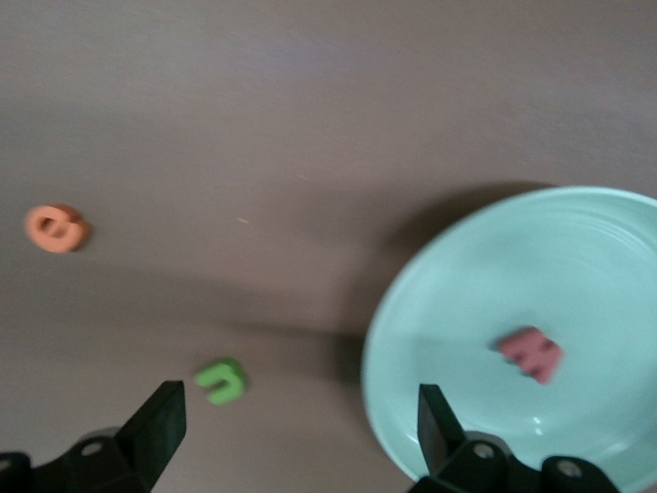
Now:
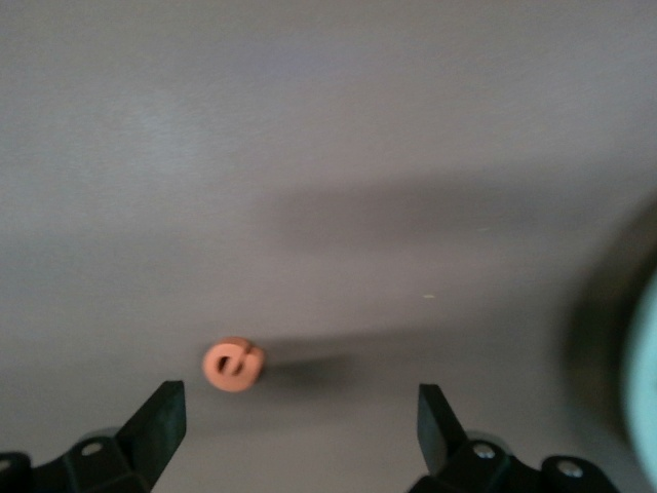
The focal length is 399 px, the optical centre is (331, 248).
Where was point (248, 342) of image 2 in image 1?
[77, 213]
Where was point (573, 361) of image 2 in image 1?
[350, 311]
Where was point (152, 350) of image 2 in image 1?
out of view
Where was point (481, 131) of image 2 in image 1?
[321, 90]
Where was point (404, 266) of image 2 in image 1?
[229, 188]
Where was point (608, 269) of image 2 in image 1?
[396, 243]
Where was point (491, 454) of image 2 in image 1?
on the gripper
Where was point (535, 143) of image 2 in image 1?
[364, 115]
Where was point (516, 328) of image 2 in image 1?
[311, 270]
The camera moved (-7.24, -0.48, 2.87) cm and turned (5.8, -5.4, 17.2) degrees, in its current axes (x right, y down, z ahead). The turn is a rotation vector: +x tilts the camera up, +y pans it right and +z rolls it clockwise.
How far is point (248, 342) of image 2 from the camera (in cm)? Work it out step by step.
In image 1: (77, 213)
Lens distortion: small
With the camera's turn undone = (77, 213) rotated by (-5.8, 5.4, -17.2) degrees = (132, 321)
Disparity in x = 132 − 248 = -116 px
Pixels from centre = 132 − 331 = -199 px
Depth = (focal length × move right − pixels from centre × move ahead) / disparity = (399 × (-7.24) − (-199) × 2.87) / (-116) = (-2888.76 − (-571.13)) / (-116) = -2317.63 / (-116) = 20.0 cm
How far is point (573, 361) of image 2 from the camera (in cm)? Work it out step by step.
In image 1: (350, 311)
Lens distortion: small
With the camera's turn undone = (350, 311) rotated by (-5.8, 5.4, -17.2) degrees = (413, 339)
Disparity in x = 413 − 573 = -160 px
Pixels from centre = 413 − 331 = 82 px
Depth = (focal length × move right − pixels from centre × move ahead) / disparity = (399 × (-7.24) − 82 × 2.87) / (-160) = (-2888.76 − 235.34) / (-160) = -3124.1 / (-160) = 19.5 cm
